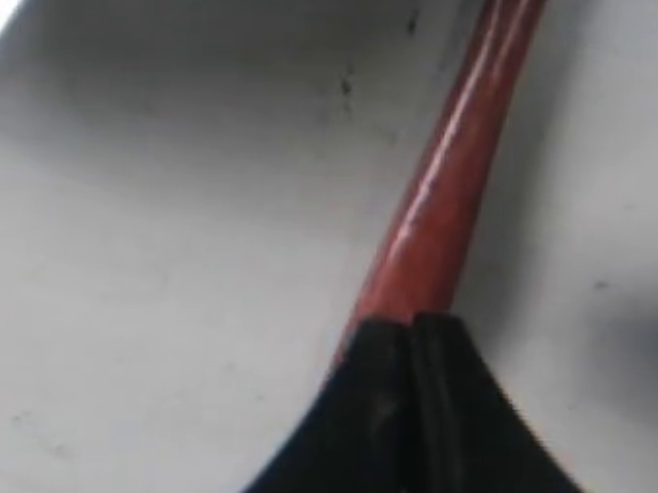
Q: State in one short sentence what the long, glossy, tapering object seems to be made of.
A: It seems to be made of polished or lacquered wood.
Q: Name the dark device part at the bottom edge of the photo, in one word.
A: Gripper
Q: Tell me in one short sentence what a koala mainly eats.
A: A koala mainly eats eucalyptus leaves.
Q: What distance along the pointing axis separates the jaws from the spot @ (505, 16) in cm? Digits only.
A: 3.2
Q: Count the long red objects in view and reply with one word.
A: One
Q: What side-to-side motion aligns the claw with the spot @ (505, 16) in cm? Digits only. Count right as positive.
A: +1.4
